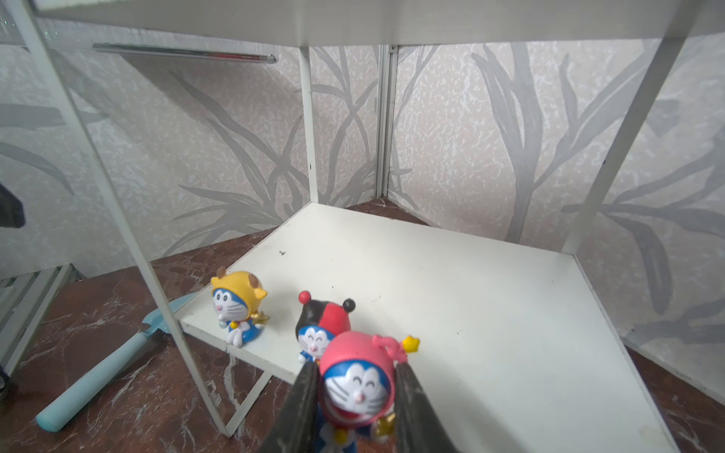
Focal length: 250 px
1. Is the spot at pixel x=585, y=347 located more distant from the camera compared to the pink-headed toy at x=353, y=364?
yes
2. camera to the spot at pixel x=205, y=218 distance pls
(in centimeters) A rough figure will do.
59cm
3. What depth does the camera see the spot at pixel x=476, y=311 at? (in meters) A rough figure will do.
0.19m
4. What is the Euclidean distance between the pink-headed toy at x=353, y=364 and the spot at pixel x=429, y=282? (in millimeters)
142mm
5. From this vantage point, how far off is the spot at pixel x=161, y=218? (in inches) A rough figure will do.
21in
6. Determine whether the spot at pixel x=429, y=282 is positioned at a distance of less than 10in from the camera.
yes
